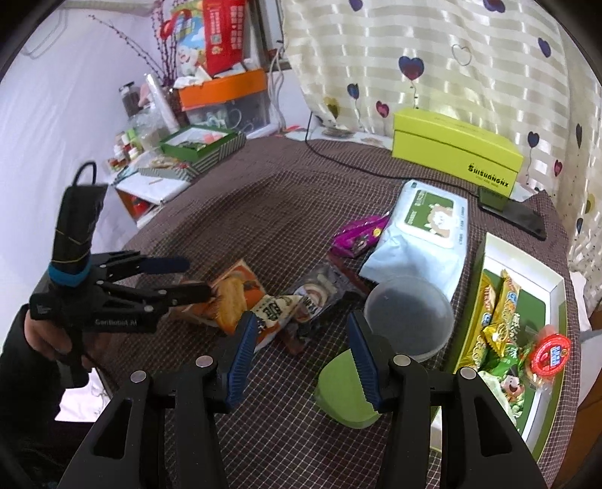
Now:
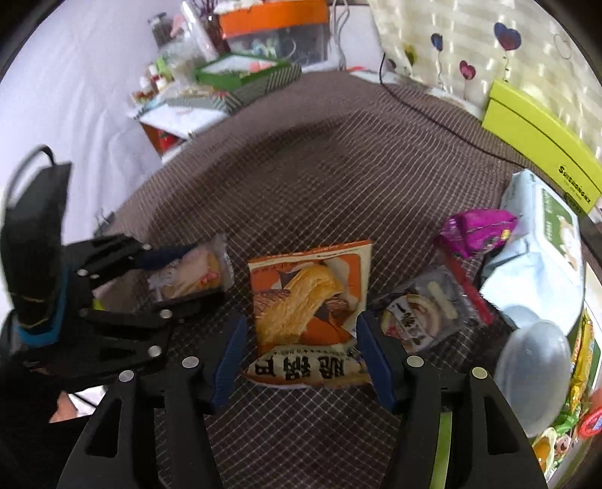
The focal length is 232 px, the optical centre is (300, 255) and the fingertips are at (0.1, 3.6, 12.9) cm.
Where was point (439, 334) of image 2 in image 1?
[326, 305]
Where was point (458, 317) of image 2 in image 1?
[338, 291]
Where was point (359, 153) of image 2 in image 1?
[281, 203]
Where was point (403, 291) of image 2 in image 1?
[301, 283]
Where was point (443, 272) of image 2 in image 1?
[327, 266]
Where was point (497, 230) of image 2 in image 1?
[366, 229]
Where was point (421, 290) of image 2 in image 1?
[312, 280]
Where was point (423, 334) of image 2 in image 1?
[316, 307]
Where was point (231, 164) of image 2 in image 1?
[193, 223]
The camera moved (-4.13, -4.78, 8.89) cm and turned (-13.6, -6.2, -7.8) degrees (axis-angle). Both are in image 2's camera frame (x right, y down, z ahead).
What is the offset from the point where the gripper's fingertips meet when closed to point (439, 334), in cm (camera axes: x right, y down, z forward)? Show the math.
In image 1: (326, 305)
Lens distortion: too large to triangulate
Depth by eye: about 11.6 cm
Right of the camera: about 8.4 cm
Down from the camera: about 4.8 cm
Offset = (right, down, depth) - fingertips = (8.4, 4.8, 11.6) - (0.1, 3.6, 12.9) = (8.3, 1.2, -1.3) cm
Between the fingers? no
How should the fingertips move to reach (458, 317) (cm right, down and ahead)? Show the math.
In image 1: (338, 291)
Lens distortion: too large to triangulate
Depth by eye: about 11.5 cm
Right of the camera: about 9.8 cm
Down from the camera: about 3.8 cm
Offset = (right, down, depth) - fingertips = (9.8, 3.8, 11.5) - (0.1, 3.6, 12.9) = (9.7, 0.2, -1.4) cm
Between the fingers? no
